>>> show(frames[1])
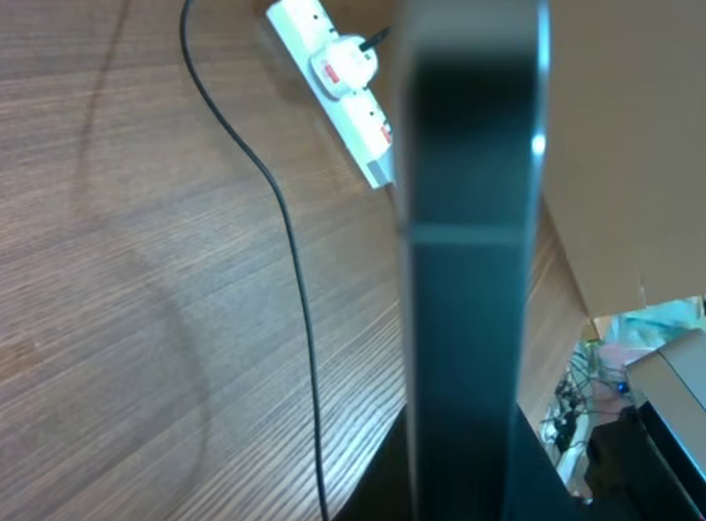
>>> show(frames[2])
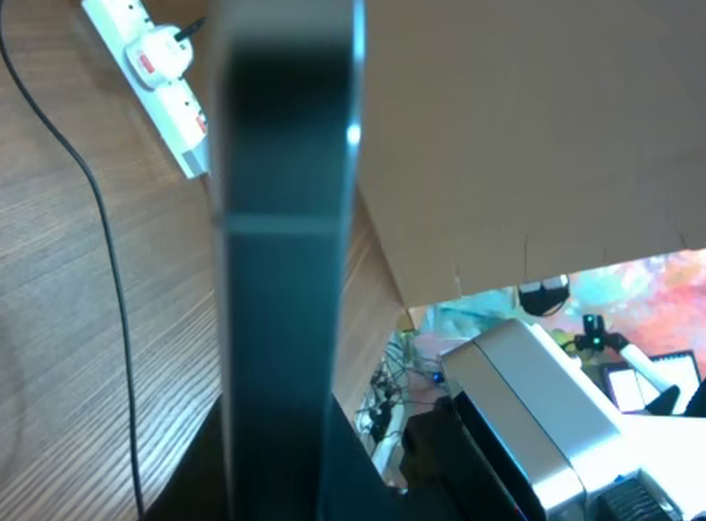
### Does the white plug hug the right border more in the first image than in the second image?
Yes.

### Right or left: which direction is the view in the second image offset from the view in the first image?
Right.

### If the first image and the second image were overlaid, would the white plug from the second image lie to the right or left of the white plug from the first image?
Left.

